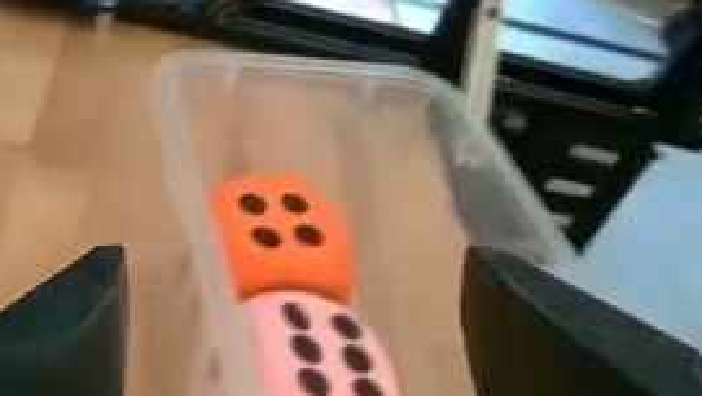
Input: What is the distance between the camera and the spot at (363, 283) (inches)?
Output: 23.8 inches
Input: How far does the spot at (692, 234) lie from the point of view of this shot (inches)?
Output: 89.8 inches
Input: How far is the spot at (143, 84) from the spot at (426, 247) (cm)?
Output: 27.2 centimeters
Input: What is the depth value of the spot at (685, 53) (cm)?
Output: 82.7 centimeters
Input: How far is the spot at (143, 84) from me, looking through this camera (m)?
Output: 0.685 meters
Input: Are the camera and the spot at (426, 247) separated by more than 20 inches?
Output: yes
